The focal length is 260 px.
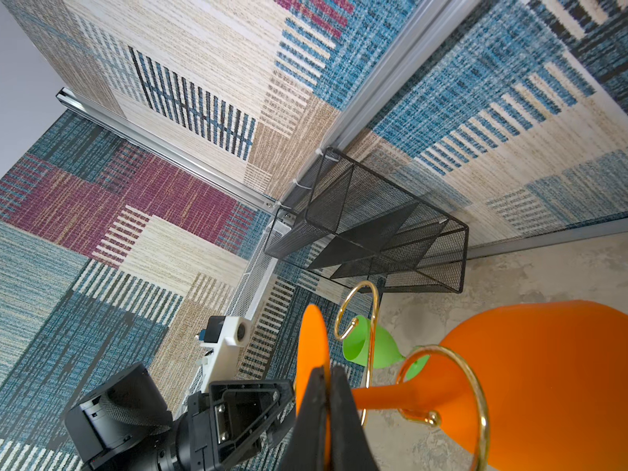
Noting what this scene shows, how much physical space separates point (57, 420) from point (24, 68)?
654mm

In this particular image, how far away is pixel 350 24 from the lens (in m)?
0.29

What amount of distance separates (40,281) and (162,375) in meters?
0.31

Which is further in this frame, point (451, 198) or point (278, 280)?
point (278, 280)

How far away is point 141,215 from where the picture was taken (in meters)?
0.68

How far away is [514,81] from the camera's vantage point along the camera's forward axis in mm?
278

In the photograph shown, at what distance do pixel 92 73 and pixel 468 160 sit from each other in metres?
0.72

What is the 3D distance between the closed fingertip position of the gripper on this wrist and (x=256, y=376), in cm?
68.5

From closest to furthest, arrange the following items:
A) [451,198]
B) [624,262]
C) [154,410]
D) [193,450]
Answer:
1. [193,450]
2. [154,410]
3. [624,262]
4. [451,198]

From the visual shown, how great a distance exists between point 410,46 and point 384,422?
0.64 metres

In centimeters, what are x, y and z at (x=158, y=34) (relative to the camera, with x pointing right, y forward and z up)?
(-22.1, 38.8, 27.0)

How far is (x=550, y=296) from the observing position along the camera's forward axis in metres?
0.38

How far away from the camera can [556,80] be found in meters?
0.26

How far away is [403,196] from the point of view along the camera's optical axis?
52.4cm

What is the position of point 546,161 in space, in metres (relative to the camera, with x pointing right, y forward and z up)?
(0.314, 0.341, 0.094)

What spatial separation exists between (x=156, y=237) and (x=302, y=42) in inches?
22.17

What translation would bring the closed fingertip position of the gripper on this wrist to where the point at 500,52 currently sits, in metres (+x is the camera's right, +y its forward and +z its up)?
(0.188, 0.166, 0.225)

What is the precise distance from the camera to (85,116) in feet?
2.20

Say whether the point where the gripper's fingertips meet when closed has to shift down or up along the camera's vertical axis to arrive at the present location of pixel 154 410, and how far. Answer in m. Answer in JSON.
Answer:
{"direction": "down", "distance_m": 0.118}

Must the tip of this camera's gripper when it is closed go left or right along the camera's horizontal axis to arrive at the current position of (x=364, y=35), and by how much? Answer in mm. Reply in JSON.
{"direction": "right", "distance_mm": 54}

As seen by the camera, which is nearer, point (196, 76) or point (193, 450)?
point (193, 450)

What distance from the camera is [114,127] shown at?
668 millimetres

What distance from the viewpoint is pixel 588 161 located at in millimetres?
318

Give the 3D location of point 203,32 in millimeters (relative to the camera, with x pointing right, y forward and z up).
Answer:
(-146, 358, 252)

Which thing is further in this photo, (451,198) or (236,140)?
(236,140)

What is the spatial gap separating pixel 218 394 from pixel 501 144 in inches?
17.26

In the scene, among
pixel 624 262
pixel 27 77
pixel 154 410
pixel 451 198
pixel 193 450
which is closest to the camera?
pixel 193 450
